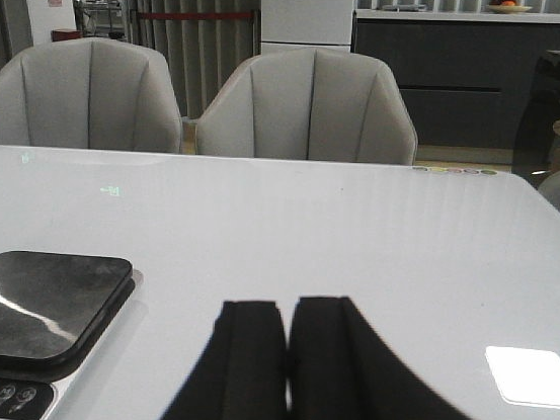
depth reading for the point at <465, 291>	507 mm
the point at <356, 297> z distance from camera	492 mm
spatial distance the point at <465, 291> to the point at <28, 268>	415 mm
